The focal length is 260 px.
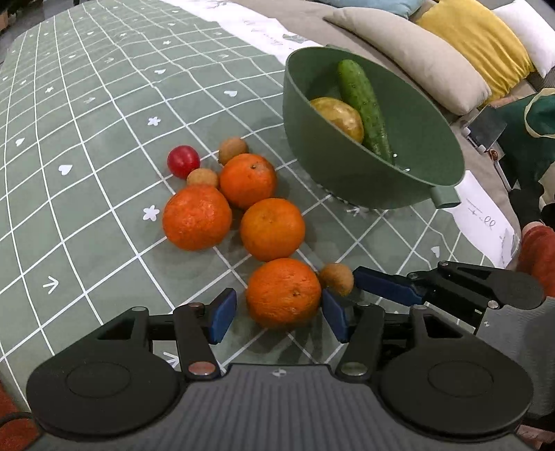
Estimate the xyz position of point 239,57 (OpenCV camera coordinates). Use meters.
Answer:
(-0.057, -0.251, 0.311)

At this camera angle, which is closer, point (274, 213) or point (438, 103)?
point (274, 213)

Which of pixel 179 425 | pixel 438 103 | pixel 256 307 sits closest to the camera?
pixel 179 425

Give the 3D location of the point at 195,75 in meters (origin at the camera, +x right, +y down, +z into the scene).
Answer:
(-0.103, -0.192, 0.266)

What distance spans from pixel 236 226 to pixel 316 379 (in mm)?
147

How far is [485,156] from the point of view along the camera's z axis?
0.422m

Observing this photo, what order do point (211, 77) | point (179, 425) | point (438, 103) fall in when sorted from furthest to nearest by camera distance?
point (438, 103)
point (211, 77)
point (179, 425)

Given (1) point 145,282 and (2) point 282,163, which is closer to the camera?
(1) point 145,282

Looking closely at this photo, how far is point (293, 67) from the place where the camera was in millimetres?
202

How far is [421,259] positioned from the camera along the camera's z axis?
228mm

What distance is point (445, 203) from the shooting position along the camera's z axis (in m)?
0.154

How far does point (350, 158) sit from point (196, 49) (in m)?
0.313

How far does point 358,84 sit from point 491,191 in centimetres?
36.3

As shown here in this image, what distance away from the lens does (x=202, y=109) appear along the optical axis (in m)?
0.240

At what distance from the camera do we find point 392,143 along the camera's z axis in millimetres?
290

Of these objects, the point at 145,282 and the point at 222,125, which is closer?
the point at 145,282

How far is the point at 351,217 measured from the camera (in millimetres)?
226

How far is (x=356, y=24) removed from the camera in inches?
18.36

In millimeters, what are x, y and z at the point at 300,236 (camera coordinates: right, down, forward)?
(14, 4, 171)

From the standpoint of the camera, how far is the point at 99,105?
210 mm

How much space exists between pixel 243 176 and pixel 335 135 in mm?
68

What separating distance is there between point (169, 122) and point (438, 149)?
0.931 feet

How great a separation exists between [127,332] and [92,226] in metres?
0.125
